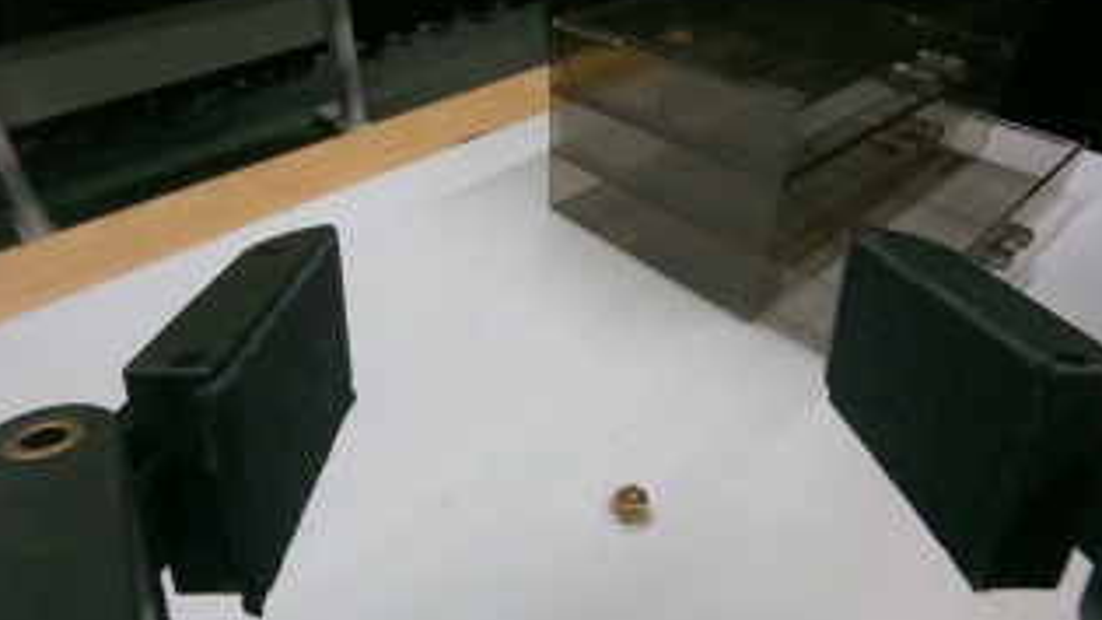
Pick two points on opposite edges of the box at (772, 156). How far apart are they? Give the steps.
Actual size ≈ 25.5 cm
Edges: (560, 210), (998, 100)
Size in the image = sqrt((998 - 560)^2 + (210 - 100)^2) = 452 px
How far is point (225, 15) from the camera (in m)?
1.62
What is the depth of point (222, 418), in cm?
7.6
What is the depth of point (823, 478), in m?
0.27
